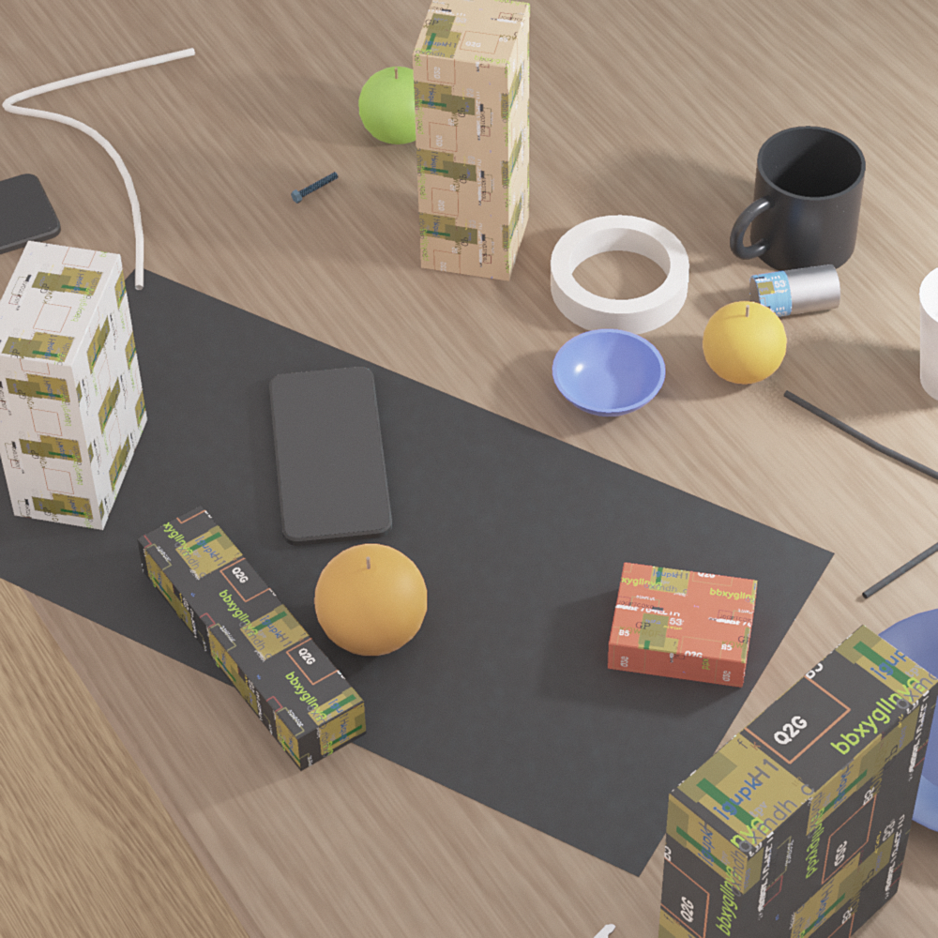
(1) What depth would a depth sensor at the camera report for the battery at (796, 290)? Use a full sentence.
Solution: Seen from the camera, the battery at (796, 290) lies at a depth of 1.94 meters.
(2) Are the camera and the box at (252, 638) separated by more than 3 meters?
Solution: nope
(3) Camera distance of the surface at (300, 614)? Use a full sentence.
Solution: The distance between the lens and the surface at (300, 614) is 1.79 meters.
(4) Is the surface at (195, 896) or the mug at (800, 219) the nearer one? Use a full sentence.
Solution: Checking the surface at (195, 896) against the mug at (800, 219), the one with less depth is the mug at (800, 219).
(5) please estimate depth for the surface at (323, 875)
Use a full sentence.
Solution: The surface at (323, 875) lies at roughly 1.66 meters from the camera.
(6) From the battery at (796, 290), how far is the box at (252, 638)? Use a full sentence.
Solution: The battery at (796, 290) and the box at (252, 638) are 0.50 meters apart.
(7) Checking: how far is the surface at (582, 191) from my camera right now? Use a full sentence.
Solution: The photo places the surface at (582, 191) at a depth of 2.06 meters.
